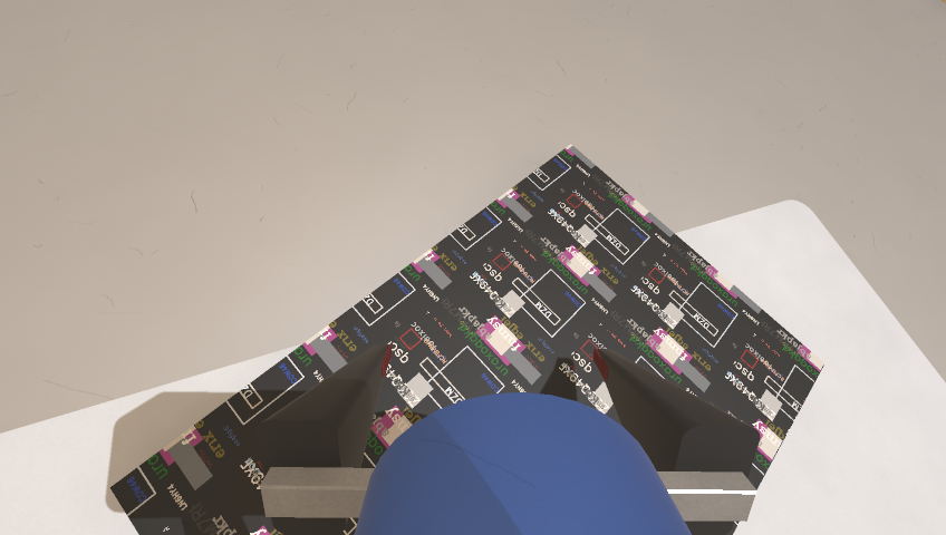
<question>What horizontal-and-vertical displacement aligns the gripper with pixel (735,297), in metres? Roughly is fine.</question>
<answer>right: 0.12, up: 0.00</answer>
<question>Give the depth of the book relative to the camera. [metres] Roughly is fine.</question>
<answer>0.17</answer>
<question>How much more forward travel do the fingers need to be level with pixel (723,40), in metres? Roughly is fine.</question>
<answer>0.22</answer>
